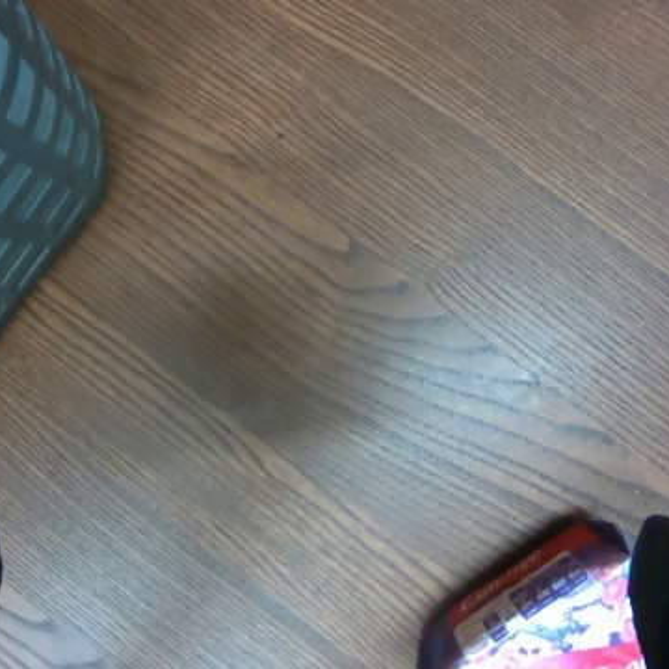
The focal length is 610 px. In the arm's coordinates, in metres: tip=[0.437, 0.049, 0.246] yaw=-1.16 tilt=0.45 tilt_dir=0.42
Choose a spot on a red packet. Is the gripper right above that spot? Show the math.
Red packet: at (547, 604)
Spot straight below the gripper: (308, 393)
Offset right in the image: about 0.117 m
Offset up in the image: about -0.097 m
Image right, in the arm's axes = (cos(yaw), sin(yaw)) = (cos(-1.16), sin(-1.16)) = (0.399, -0.917)
Image up, in the arm's axes = (-sin(yaw), cos(yaw)) = (0.917, 0.399)
Move = offset right * image right + offset up * image up = 0.117 * (0.399, -0.917) + (-0.097) * (0.917, 0.399) = (-0.042, -0.146) m
Goal = tip + move = (0.437, 0.049) + (-0.042, -0.146) = (0.395, -0.097) m
Length of the move = sqrt((-0.042)^2 + (-0.146)^2) = 0.152 m
Lined up (within 0.02 m)? 0.152 >= 0.02, so no
